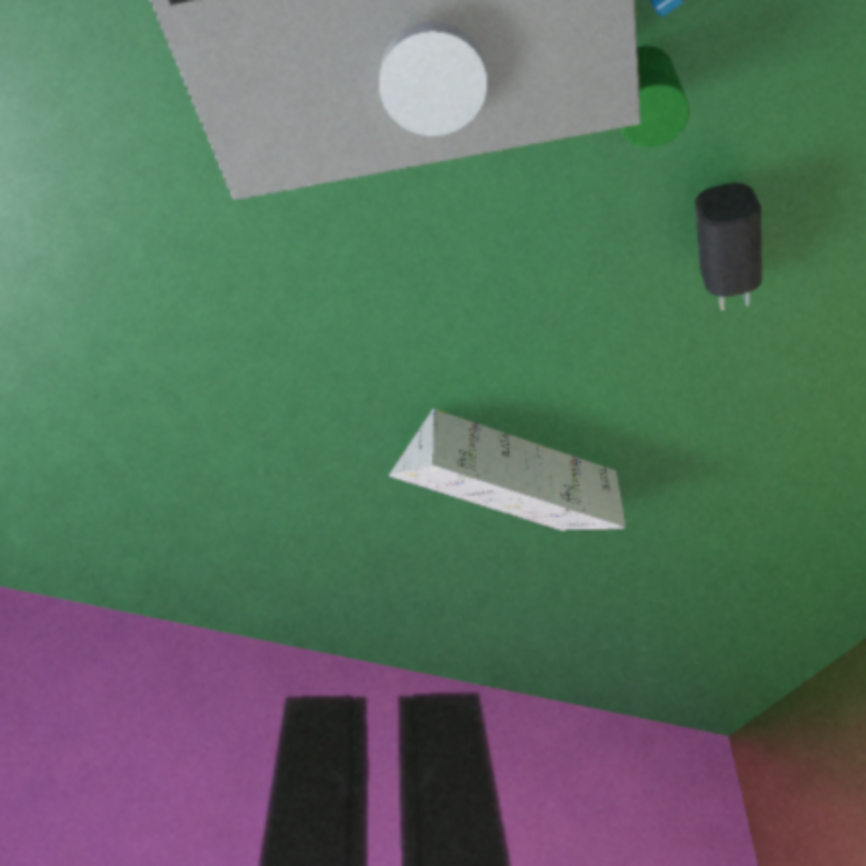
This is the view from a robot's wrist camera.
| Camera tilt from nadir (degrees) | 47 |
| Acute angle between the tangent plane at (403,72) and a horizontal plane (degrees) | 0 |
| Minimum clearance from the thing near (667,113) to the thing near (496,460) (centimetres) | 22.8 |
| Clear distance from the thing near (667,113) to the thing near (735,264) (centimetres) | 5.5 |
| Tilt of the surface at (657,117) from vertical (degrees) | 90 |
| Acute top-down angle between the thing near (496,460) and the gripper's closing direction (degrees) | 23 |
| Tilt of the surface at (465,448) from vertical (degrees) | 0 |
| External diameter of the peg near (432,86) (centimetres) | 4.0 |
